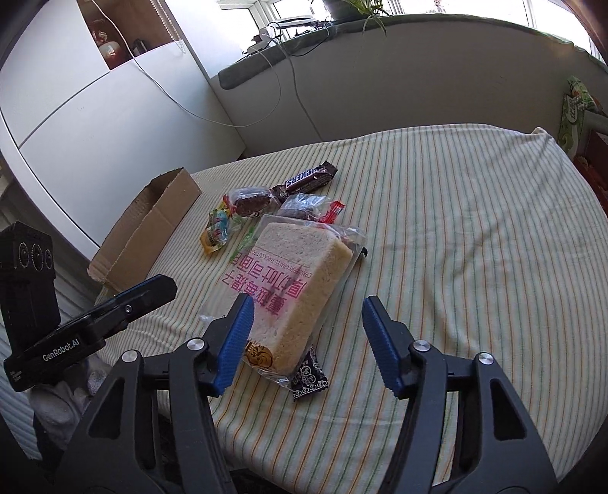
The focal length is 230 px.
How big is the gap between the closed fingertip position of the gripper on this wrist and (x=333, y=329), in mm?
50

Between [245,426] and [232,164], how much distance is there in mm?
436

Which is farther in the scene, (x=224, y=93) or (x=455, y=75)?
(x=224, y=93)

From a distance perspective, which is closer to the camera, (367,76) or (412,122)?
(367,76)

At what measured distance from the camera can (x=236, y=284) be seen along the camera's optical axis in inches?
6.70

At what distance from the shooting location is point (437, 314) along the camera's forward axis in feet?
0.45

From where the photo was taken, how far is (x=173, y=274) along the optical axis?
0.921 ft

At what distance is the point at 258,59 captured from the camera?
1.744 ft

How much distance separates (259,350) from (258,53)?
736 mm

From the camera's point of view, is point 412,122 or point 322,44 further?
point 412,122

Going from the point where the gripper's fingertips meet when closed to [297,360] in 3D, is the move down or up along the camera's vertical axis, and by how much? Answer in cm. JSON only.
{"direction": "down", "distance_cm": 4.5}

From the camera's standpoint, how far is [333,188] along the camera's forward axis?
0.902ft

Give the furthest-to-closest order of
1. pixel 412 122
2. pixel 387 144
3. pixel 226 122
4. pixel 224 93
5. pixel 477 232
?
pixel 226 122 → pixel 224 93 → pixel 412 122 → pixel 387 144 → pixel 477 232

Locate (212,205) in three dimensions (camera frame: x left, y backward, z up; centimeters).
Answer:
(15.2, -36.0, 5.7)

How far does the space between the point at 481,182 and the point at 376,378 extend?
216 millimetres

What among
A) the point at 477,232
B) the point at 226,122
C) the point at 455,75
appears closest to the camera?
the point at 477,232

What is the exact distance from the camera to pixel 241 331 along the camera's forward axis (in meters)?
0.10

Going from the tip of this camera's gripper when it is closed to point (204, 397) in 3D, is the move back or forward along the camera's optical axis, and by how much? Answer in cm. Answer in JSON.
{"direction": "back", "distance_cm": 7.5}

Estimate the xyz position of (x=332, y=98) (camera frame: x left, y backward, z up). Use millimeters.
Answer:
(-76, -586, 408)

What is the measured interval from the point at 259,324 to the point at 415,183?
8.11 inches

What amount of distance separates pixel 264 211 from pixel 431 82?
0.57m

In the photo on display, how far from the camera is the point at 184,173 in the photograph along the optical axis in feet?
1.23

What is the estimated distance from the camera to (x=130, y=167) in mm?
436

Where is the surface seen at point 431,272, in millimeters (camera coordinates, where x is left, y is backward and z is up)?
(-97, -161, -25)

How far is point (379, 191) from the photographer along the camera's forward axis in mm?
240

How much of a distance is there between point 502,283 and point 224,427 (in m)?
0.24

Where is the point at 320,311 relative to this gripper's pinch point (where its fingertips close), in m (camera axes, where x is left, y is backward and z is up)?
(-0.009, -0.032, -0.015)
